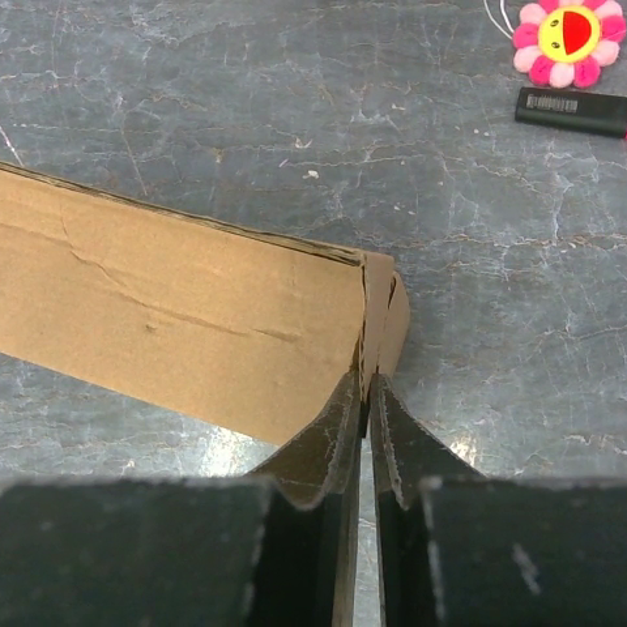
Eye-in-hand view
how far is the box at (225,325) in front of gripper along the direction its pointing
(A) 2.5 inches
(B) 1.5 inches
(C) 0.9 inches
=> (C) 0.9 inches
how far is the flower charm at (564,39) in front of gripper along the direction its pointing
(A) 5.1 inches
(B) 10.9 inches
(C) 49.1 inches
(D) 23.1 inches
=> (B) 10.9 inches
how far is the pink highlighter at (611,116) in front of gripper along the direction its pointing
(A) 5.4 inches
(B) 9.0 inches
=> (B) 9.0 inches
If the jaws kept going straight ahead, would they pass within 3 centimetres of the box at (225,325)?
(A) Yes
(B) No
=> (B) No
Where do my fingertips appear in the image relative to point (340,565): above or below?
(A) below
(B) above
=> (B) above
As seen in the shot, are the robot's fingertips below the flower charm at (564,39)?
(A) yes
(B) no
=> (A) yes
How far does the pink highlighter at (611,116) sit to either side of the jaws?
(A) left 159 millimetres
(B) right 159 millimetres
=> (B) right 159 millimetres
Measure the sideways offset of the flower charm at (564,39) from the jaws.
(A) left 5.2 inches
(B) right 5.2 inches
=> (B) right 5.2 inches
